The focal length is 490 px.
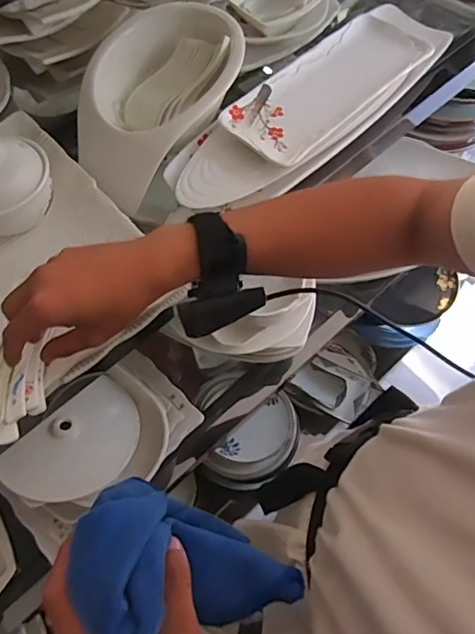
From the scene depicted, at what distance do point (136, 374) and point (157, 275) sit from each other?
1.623 feet

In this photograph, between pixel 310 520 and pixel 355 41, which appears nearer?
pixel 310 520

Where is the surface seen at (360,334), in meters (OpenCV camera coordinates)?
(0.329, 0.042, 1.361)

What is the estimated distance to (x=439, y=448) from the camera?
31.7 cm

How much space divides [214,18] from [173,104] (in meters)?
0.134

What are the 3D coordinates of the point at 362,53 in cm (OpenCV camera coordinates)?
(16.5, -35.4, 63.8)

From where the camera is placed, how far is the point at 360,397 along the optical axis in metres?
1.278

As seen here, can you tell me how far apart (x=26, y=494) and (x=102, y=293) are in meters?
0.404

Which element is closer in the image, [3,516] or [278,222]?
[278,222]

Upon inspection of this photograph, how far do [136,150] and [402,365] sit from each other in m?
1.205

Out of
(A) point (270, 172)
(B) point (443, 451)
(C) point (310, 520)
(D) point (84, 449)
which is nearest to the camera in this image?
(B) point (443, 451)

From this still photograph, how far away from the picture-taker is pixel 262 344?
731 millimetres

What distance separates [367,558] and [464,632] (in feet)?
0.276

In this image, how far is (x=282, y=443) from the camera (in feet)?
3.659

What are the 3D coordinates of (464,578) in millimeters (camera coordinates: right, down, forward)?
(108, 125, 253)

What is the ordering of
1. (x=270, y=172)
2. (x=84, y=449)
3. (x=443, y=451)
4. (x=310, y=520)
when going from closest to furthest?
(x=443, y=451), (x=310, y=520), (x=270, y=172), (x=84, y=449)

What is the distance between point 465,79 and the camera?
786 mm

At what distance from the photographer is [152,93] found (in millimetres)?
572

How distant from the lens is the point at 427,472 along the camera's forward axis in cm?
31.6

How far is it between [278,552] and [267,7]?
695mm

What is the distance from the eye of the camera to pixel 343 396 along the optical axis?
124.7cm

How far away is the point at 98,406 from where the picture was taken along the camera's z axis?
0.723 m

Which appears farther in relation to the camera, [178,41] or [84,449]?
[84,449]
